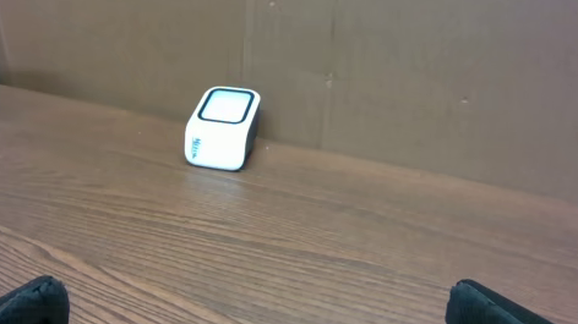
Q1. What's the range from the camera to pixel (99, 191)?
A1. That's 485 mm.

Q2. Tell me the distance from the camera to pixel (44, 314).
A2. Around 83 mm.

Q3. Please tell me the depth of pixel (28, 111) as seen from the camera.
A3. The depth is 717 mm.

Q4. Please tell me the depth of pixel (265, 89) as seen from the camera.
A4. The camera is 659 mm from pixel (265, 89).

Q5. How far off is pixel (74, 26) from whoever took this picture?
A5. About 760 mm from the camera.

